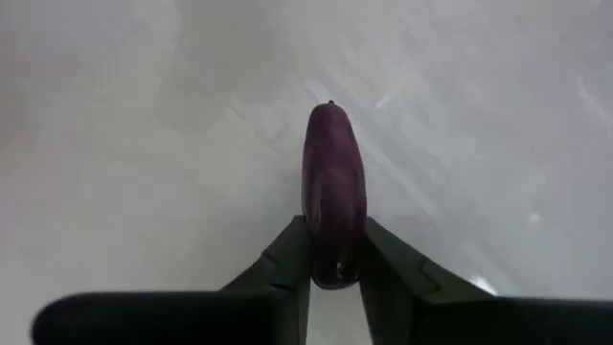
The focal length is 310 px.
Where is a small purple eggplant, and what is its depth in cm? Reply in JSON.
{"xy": [332, 168], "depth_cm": 8.7}
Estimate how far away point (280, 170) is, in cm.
12.9
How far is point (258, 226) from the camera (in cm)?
12.8
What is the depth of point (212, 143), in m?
0.130
